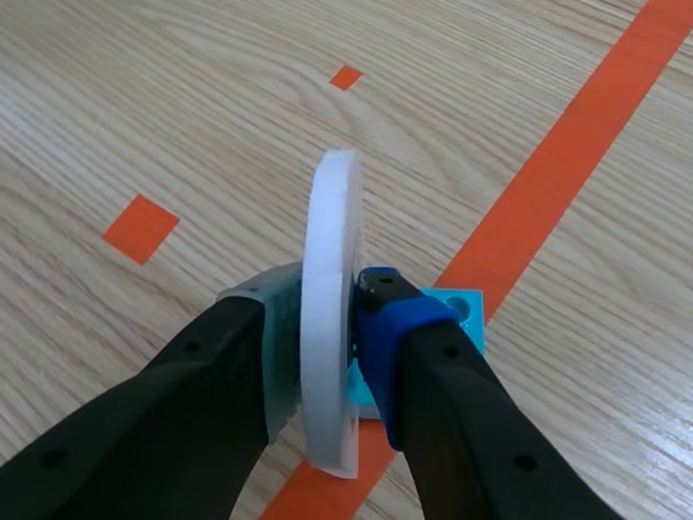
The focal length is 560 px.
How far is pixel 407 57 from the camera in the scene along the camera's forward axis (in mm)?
209

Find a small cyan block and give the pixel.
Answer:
[463,307]

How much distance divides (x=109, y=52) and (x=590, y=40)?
0.187 meters

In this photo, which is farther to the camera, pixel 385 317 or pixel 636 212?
pixel 636 212

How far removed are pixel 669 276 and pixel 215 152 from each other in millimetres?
155

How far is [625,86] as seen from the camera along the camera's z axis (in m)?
0.191

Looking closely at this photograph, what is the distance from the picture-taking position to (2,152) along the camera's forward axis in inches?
8.43

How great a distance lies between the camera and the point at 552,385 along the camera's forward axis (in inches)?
5.93

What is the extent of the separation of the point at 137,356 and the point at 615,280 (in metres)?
0.145

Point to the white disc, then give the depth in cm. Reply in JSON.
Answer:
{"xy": [332, 216], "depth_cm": 9.8}

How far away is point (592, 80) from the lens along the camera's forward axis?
0.637ft

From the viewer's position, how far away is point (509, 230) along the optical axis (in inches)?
6.81

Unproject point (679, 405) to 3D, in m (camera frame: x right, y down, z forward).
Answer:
(0.090, 0.039, 0.144)

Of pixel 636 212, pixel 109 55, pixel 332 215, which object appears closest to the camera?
pixel 332 215

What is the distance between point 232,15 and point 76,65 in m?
0.064

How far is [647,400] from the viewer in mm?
145

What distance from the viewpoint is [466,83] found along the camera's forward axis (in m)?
0.200

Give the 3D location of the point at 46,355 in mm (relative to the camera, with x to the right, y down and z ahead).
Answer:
(-91, 29, 176)

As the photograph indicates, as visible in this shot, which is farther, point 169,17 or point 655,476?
point 169,17
